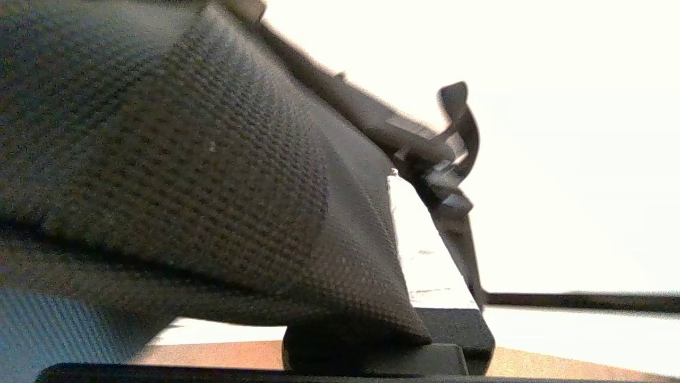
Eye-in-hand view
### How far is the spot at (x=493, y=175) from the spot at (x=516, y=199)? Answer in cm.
approximately 4.8 centimeters

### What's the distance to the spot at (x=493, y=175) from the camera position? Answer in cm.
approximately 50.6 centimeters

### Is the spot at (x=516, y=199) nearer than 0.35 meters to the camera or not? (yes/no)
no

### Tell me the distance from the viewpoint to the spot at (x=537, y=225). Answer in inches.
approximately 20.0 inches

